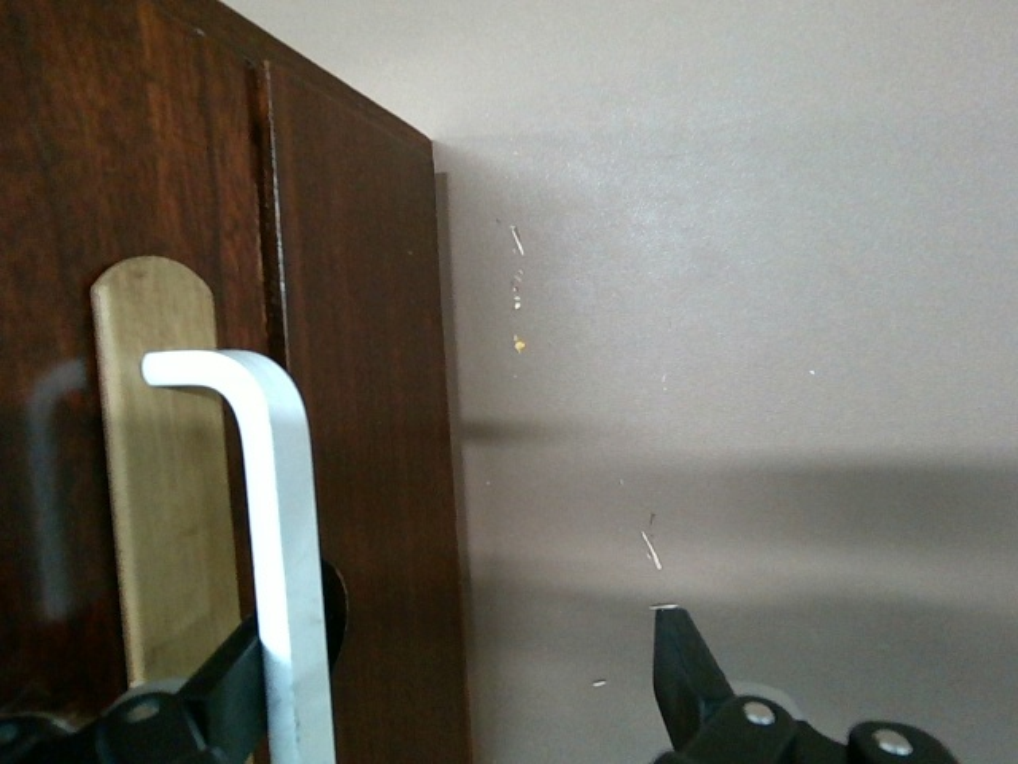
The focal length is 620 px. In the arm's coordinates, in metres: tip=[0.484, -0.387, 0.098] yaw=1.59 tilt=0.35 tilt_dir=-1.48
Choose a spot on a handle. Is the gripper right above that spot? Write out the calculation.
Handle: pixel (260, 390)
Where the gripper would land: (575, 506)
Gap right in the picture ≈ -0.026 m
Gap up in the picture ≈ 0.067 m
Picture right, in the arm's axes = (cos(yaw), sin(yaw)) = (cos(1.59), sin(1.59)) = (-0.019, 1.000)
Picture up, in the arm's axes = (-sin(yaw), cos(yaw)) = (-1.000, -0.019)
Move = gap right · picture right + gap up · picture up = -0.026 · (-0.019, 1.000) + 0.067 · (-1.000, -0.019) = (-0.067, -0.027) m
New position = tip + move = (0.484, -0.387) + (-0.067, -0.027) = (0.417, -0.414) m
Distance to move = √((-0.067)² + (-0.027)²) = 0.072 m
Lined up (within 0.02 m)? 0.072 ≥ 0.02, so no
